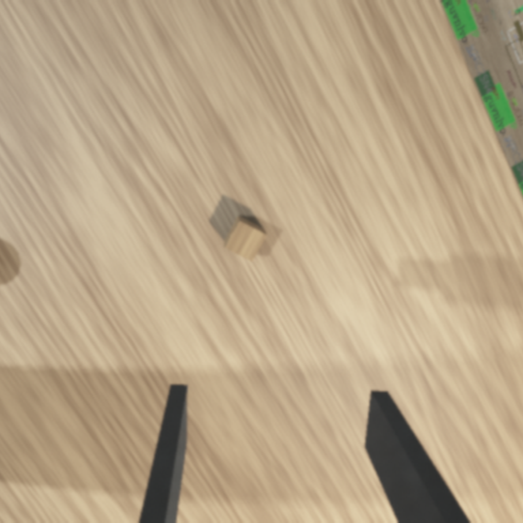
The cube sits 0.16 meters from the gripper's fingertips.
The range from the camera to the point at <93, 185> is 0.28 meters.
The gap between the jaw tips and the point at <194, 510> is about 0.25 meters.
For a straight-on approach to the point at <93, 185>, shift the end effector 0.09 meters to the left and 0.04 meters up.
